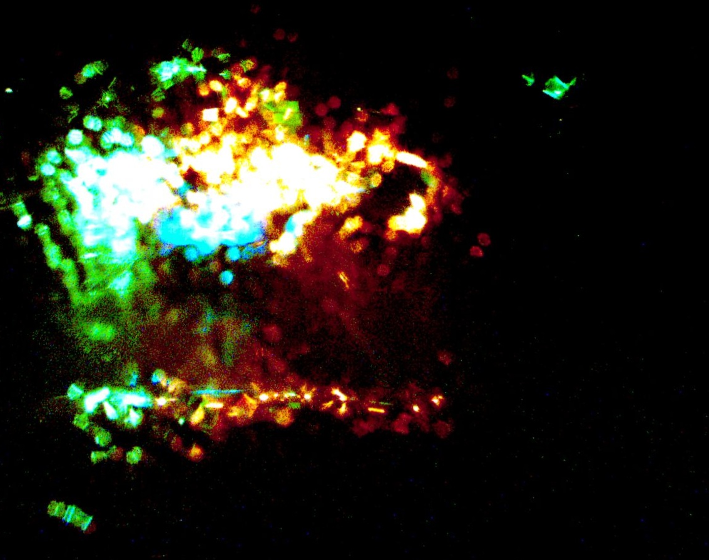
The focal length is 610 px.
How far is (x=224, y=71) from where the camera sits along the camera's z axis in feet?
159

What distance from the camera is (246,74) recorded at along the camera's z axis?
161 ft

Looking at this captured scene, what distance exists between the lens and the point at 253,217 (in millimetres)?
7740

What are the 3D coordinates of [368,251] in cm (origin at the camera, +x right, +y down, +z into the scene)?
(22, -45, 997)

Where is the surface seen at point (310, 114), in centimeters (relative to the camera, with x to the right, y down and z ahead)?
(-328, -1265, 4713)

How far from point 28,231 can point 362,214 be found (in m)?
7.11

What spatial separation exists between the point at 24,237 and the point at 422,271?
7.69 metres

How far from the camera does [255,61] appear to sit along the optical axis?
1925 inches

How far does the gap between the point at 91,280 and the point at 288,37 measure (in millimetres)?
45973

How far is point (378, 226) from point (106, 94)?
9.34 m

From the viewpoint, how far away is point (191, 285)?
7646mm

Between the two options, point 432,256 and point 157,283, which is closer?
point 157,283

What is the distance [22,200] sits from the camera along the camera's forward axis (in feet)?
66.0

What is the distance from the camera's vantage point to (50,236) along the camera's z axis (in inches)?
439

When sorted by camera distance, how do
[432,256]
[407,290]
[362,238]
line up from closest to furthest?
1. [407,290]
2. [432,256]
3. [362,238]

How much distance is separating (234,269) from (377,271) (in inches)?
73.6

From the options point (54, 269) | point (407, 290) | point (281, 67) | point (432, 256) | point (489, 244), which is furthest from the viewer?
point (281, 67)

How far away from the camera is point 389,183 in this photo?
12141mm

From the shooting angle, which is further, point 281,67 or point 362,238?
point 281,67

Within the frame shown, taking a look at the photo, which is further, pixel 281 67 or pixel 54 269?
pixel 281 67

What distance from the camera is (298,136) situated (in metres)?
51.2

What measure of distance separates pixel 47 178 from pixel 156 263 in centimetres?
2591

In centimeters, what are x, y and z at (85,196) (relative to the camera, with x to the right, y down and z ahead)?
(-1242, -356, 2659)
